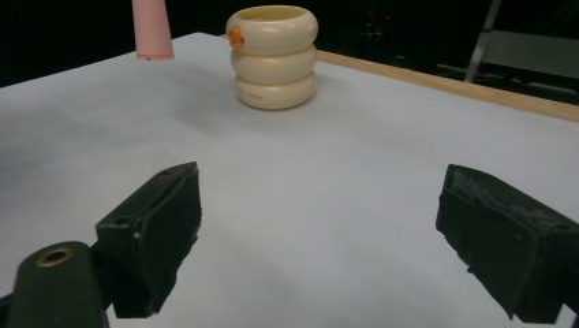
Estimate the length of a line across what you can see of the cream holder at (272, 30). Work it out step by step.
True size ≈ 9.6 cm
Opposite edges: (231, 57), (316, 57)
Apparent size = 316 − 231 = 85 px
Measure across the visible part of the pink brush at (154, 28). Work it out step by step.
True size ≈ 2.5 cm
Opposite edges: (135, 31), (168, 27)
Apparent size = √((168 − 135)² + (31 − 27)²) = 33 px
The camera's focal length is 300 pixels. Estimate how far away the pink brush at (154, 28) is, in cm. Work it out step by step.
Distance from the camera = focal length × true size / apparent size = 300 × 2.5 / 33 = 22.7 cm
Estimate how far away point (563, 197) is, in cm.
23.1
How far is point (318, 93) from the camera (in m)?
0.388
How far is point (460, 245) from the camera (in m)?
0.083
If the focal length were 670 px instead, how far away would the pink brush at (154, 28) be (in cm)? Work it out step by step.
Distance from the camera = focal length × true size / apparent size = 670 × 2.5 / 33 = 50.8 cm
